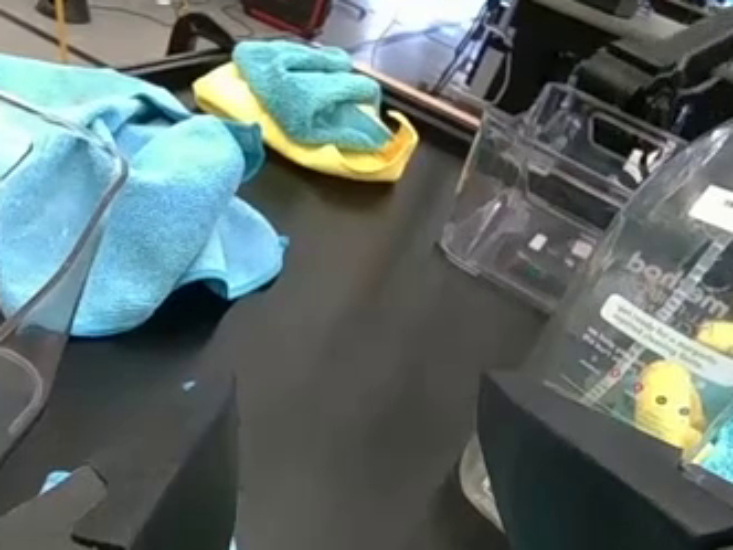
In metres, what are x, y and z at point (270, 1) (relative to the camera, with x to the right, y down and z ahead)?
(-0.597, -1.669, 4.345)

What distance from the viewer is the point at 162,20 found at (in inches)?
148.54

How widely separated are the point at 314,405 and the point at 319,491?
5.5cm

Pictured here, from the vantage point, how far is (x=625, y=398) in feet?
0.901

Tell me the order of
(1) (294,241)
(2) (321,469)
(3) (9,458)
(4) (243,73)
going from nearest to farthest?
(3) (9,458), (2) (321,469), (1) (294,241), (4) (243,73)

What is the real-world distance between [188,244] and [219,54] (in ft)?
1.338

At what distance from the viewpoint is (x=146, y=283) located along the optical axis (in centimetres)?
33.3

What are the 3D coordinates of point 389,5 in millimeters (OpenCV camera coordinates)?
(143, -1869, 5035)

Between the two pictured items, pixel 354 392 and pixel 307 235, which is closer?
pixel 354 392

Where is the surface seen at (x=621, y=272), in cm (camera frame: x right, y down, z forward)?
(9.2, -0.1, 27.3)

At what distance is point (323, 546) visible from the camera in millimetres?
276

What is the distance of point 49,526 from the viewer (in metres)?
0.057

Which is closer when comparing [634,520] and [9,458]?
[634,520]

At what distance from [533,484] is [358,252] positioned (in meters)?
0.412

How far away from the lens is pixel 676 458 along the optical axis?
79mm

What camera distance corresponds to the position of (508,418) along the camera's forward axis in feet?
0.314

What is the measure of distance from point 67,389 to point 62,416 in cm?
1.6

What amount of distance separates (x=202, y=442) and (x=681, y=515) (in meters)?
0.049

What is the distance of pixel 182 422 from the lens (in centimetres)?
8.2

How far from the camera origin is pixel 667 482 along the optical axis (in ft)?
0.237

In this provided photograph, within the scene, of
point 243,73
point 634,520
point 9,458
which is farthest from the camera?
point 243,73

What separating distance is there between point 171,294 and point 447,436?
0.529 feet
